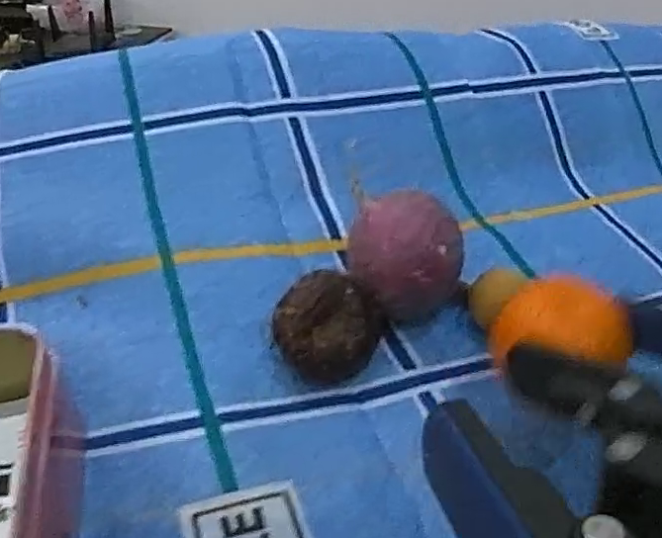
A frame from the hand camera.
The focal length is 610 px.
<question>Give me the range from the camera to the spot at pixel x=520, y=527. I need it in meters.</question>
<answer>About 0.081 meters</answer>
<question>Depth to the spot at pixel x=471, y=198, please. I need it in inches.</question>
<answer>About 12.2 inches</answer>
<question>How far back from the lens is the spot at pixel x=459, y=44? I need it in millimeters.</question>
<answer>About 340 millimeters</answer>
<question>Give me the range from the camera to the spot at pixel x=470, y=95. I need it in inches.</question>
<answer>About 12.7 inches</answer>
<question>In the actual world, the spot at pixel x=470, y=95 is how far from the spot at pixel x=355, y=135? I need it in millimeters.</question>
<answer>About 75 millimeters</answer>
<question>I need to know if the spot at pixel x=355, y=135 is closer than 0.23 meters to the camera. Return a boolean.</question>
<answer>False</answer>
